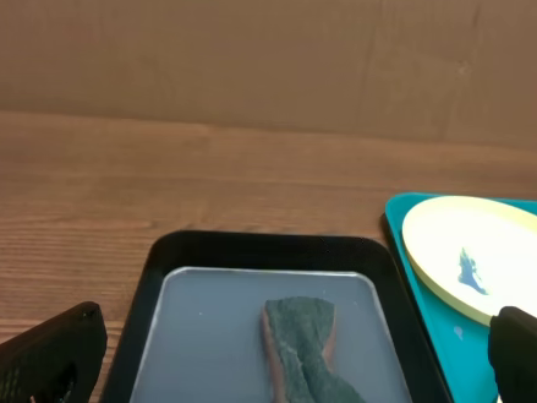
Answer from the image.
Looking down the gripper's axis, the fingertips are behind the black tray at (187, 249) by 19.0 cm.
To line the gripper up with the black tray at (187, 249), it needs to move 8.8 cm to the left.
